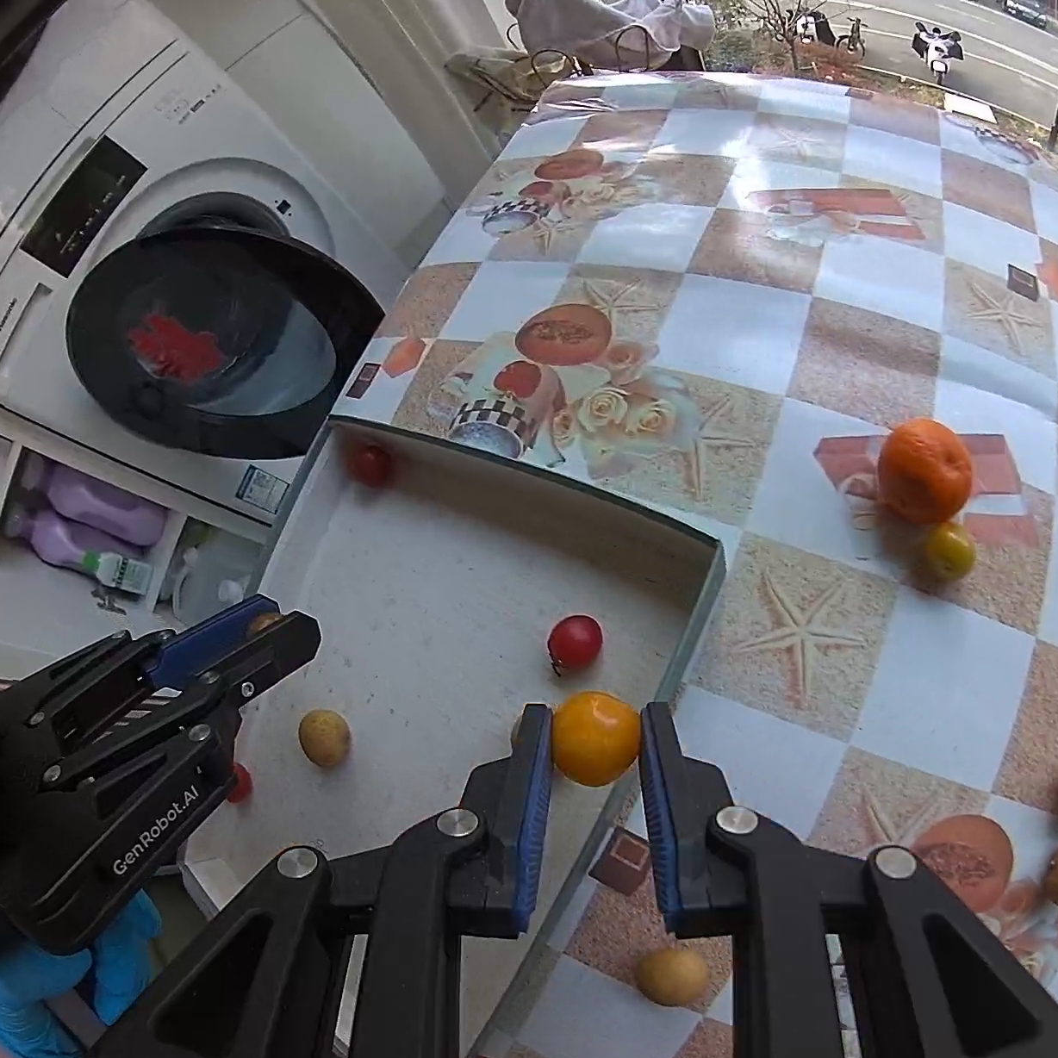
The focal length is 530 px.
which is narrower irl: the orange @ (924,460) or the red tomato @ (574,644)?
A: the red tomato
B: the orange

A

Relative to the photo, should the glossy orange-yellow round fruit @ (594,725) be pushed down or up so it arrives at the orange @ (924,460)?
A: down
B: up

B

Left or right: which way does the orange @ (924,460) travel to reach the glossy orange-yellow round fruit @ (594,725) in this shot?
A: left
B: right

A

Does moving the red tomato @ (574,644) to where the glossy orange-yellow round fruit @ (594,725) is mean moving it farther from the camera or closer to the camera?
A: closer
B: farther

A

Work out the camera-relative left/right, up/down and forward/back move that takes the red tomato @ (574,644) to the spot where the orange @ (924,460) is.
A: left 122 millimetres / down 65 millimetres / back 39 millimetres
B: right 122 millimetres / down 65 millimetres / back 39 millimetres
C: left 122 millimetres / up 65 millimetres / back 39 millimetres
D: right 122 millimetres / up 65 millimetres / back 39 millimetres

D

